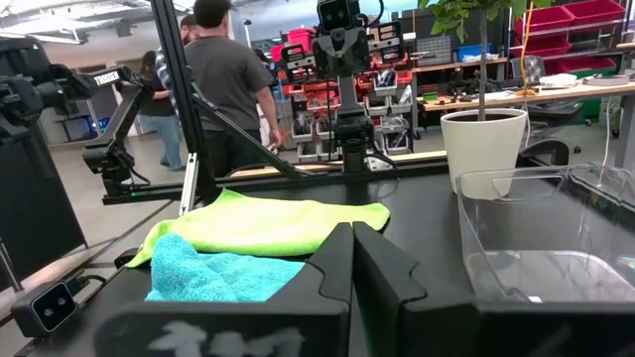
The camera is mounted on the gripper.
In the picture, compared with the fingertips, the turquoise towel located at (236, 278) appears lower.
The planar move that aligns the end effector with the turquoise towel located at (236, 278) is 0.12 meters to the left and 0.21 meters down.
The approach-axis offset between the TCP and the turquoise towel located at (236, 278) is 0.25 meters.
